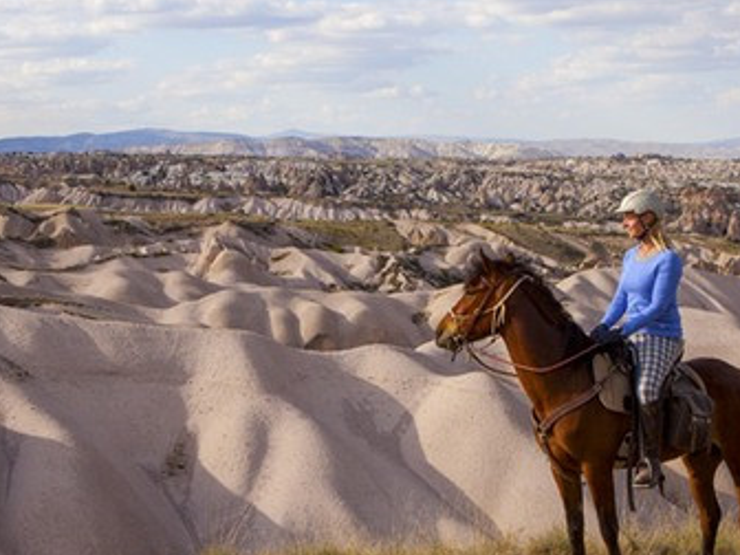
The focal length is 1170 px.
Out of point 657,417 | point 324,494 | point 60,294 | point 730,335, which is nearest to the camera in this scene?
point 657,417

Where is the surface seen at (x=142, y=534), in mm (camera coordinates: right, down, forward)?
(-5007, 5636, 25461)

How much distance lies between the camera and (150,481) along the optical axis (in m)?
28.9

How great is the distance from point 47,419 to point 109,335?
5286mm

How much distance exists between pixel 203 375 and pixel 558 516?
34.0 feet

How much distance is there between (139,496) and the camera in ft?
89.0

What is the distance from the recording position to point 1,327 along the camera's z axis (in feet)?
103

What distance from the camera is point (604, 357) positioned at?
31.0 ft

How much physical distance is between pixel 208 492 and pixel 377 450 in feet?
17.5

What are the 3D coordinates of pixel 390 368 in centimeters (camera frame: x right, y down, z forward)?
(63, 276, 3529)

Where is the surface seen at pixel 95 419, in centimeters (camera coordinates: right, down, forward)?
(-709, 368, 3005)

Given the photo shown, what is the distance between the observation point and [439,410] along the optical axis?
3316 centimetres

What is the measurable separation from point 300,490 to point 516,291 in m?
19.8

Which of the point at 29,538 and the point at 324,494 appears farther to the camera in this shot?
the point at 324,494

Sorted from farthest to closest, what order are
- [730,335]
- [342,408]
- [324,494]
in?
1. [730,335]
2. [342,408]
3. [324,494]

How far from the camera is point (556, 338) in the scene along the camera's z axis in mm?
9480

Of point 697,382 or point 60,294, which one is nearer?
point 697,382

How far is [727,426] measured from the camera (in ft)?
32.9

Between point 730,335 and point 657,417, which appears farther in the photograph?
point 730,335

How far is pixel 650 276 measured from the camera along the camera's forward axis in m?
9.46

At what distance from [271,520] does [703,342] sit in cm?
2283

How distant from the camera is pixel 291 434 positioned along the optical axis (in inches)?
1189

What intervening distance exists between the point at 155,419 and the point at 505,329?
22.6m
